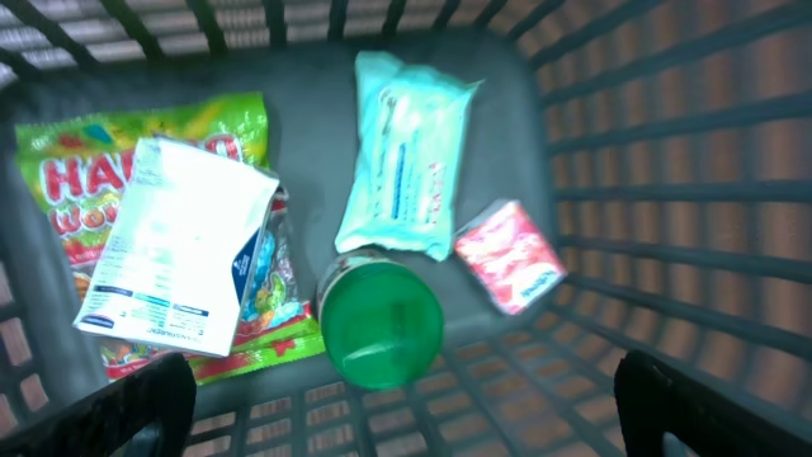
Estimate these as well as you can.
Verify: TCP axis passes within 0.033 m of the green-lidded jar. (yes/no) no
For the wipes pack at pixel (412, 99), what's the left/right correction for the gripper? right 0.004 m
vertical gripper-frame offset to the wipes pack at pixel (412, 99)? up 0.031 m
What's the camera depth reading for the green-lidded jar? 0.213 m
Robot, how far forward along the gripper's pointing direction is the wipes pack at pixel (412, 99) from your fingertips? 0.202 m
